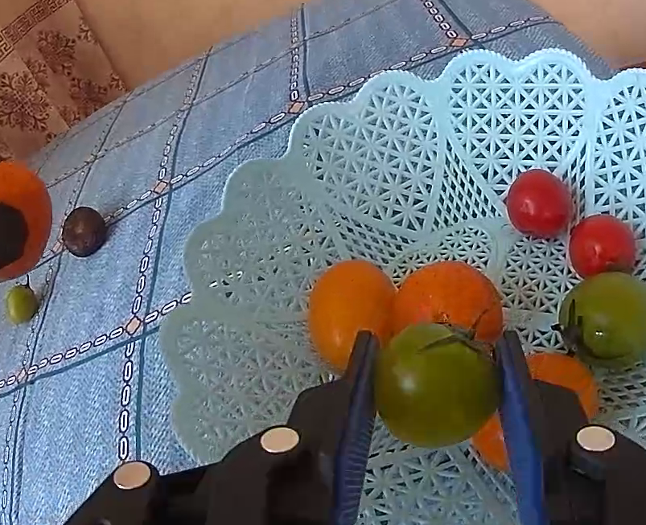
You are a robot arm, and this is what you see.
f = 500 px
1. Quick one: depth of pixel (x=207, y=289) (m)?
0.190 m
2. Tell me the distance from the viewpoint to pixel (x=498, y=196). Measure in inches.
8.5 in
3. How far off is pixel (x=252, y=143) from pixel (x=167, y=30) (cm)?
98.9 cm
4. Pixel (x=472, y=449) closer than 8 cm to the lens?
no
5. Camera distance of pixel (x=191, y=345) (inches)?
6.7 in
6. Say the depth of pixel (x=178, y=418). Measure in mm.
144 mm
